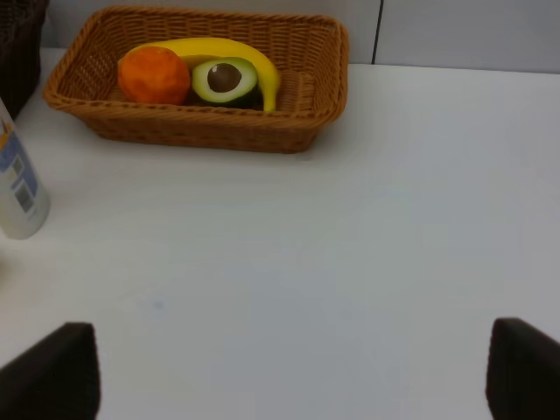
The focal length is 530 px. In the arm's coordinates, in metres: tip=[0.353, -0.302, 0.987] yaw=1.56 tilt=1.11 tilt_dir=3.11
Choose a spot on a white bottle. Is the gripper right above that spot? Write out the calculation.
White bottle: pixel (24, 199)
Going straight down, the gripper lands: below the picture
Gap right in the picture ≈ -0.217 m
Gap up in the picture ≈ 0.260 m
Picture right, in the arm's axes = (cos(yaw), sin(yaw)) = (cos(1.56), sin(1.56)) = (0.011, 1.000)
Picture up, in the arm's axes = (-sin(yaw), cos(yaw)) = (-1.000, 0.011)
Move = gap right × picture right + gap up × picture up = -0.217 × (0.011, 1.000) + 0.260 × (-1.000, 0.011) = (-0.262, -0.214) m
Goal = tip + move = (0.353, -0.302) + (-0.262, -0.214) = (0.091, -0.516) m
Length of the move = √((-0.262)² + (-0.214)²) = 0.338 m
Lined up (within 0.02 m)? 0.338 ≥ 0.02, so no
